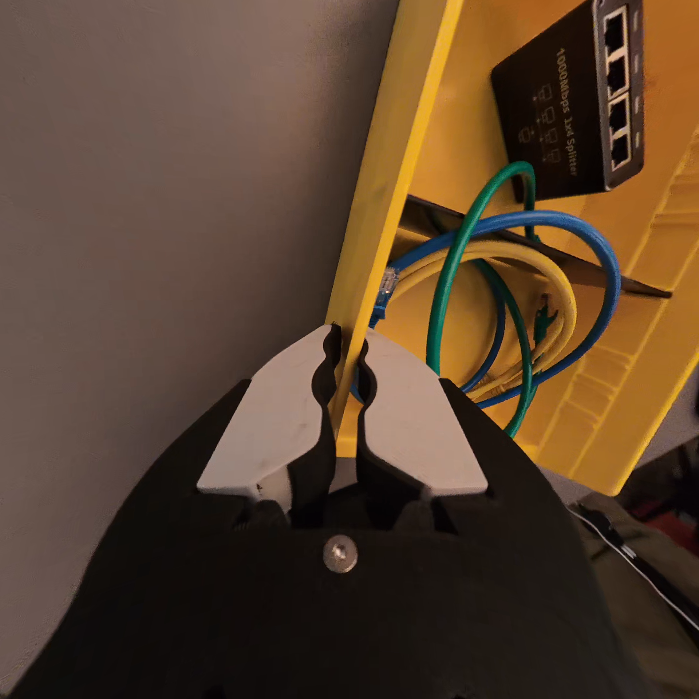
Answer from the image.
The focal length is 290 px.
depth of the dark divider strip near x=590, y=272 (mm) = 173
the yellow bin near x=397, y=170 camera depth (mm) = 98
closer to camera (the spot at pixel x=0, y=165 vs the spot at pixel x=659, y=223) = spot at pixel x=0, y=165
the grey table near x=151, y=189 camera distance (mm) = 157
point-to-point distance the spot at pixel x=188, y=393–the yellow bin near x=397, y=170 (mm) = 184
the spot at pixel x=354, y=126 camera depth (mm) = 174
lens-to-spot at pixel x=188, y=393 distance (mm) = 198
